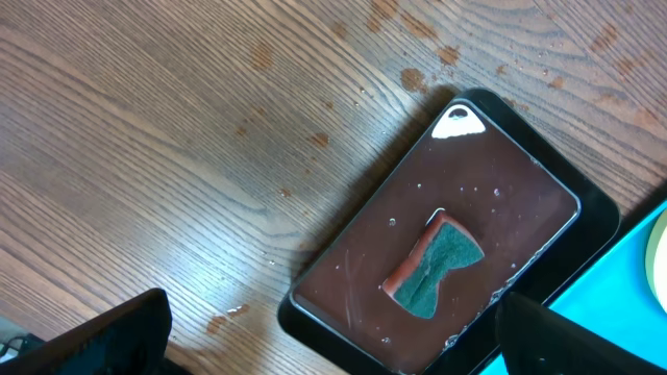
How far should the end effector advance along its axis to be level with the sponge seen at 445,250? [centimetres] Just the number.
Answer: 18.0
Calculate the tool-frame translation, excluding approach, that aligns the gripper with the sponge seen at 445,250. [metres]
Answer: 0.101 right, then 0.113 down
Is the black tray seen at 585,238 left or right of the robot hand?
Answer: right
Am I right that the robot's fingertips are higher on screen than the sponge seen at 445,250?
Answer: no
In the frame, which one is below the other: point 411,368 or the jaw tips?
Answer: point 411,368
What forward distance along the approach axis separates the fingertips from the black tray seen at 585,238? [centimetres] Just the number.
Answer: 18.4
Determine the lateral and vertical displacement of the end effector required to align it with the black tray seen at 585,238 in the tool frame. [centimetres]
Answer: 22.8 right, then 10.3 down
